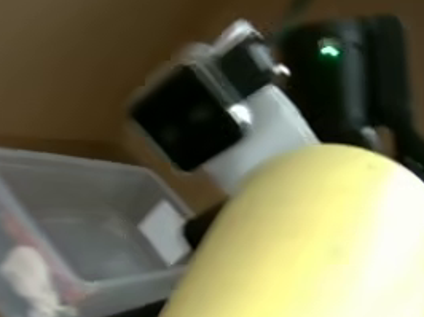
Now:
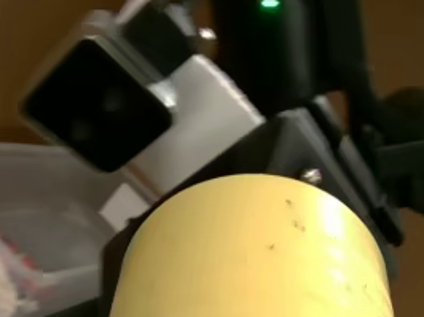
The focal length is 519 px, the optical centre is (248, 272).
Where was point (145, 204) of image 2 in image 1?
[183, 219]
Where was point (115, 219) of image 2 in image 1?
[152, 233]
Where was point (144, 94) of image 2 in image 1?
moved
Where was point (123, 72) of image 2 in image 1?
moved
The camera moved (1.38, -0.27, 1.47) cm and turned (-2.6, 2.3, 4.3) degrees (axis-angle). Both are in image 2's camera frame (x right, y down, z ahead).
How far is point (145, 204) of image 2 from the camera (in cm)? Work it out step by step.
Same point in image 1: (183, 219)
Lens distortion: small
Corrected for the turn = (183, 219) rotated by (2.6, -2.3, -4.3) degrees = (157, 201)
Shift in x = 157 - 145 = 12 px
Pixels from centre = 157 - 248 = -91 px
Depth = (focal length × move right - pixels from centre × move ahead) / shift = (519 × 1.38 - (-91) × 1.47) / 12 = (716.22 - (-133.77)) / 12 = 849.99 / 12 = 70.8 cm
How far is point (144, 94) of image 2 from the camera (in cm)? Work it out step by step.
Same point in image 1: it moved, so can't triangulate
Depth by eye ≈ 17.7 cm
